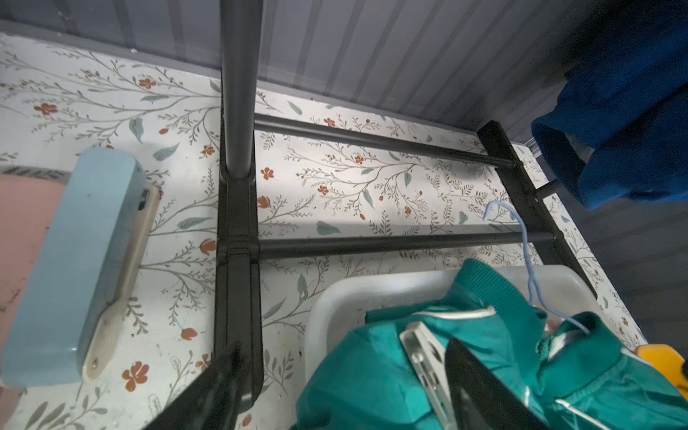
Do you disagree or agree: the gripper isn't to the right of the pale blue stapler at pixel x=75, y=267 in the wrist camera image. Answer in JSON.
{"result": "disagree"}

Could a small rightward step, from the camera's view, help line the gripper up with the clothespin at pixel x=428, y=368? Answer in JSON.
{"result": "yes"}

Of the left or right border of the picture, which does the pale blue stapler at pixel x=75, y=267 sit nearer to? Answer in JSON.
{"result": "left"}

